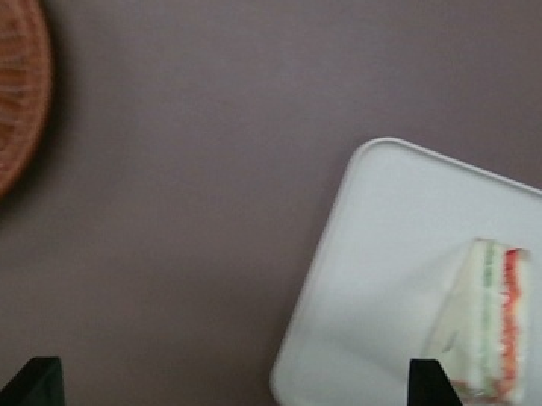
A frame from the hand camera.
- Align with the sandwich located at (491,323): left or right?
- Right
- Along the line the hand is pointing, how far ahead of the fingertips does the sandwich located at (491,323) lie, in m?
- 0.283 metres
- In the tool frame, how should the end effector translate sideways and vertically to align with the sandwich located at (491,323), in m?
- 0.177 metres right; 0.111 metres down
